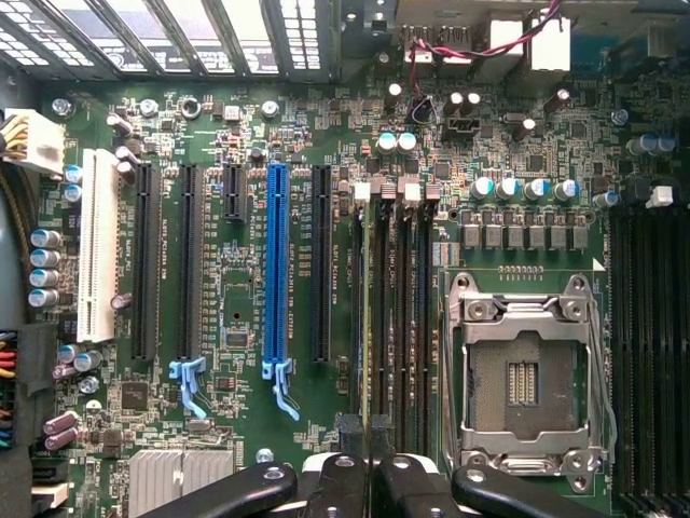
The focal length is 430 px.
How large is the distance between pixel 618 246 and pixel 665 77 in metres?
0.09

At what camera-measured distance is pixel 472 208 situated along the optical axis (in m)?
0.20

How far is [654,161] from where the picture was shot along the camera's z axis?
20.8 centimetres

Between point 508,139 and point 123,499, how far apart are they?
0.825ft

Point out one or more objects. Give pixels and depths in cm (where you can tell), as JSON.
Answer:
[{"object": "ram", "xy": [366, 324]}, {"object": "CPU socket", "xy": [523, 378], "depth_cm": 20.0}]

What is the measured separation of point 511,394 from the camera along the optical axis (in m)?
0.20

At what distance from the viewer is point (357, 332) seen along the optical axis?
0.657 feet

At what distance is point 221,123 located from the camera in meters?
0.20

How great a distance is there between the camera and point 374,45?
198 mm

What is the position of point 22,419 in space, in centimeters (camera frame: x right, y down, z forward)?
(-13.6, 6.6, 17.7)

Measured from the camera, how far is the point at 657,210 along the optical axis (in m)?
0.20

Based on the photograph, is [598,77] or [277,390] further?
[598,77]

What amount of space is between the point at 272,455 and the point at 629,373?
6.86 inches

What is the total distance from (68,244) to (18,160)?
0.137 ft

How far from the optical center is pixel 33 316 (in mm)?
198

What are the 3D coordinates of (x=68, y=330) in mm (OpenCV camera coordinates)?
(-128, 31, 196)
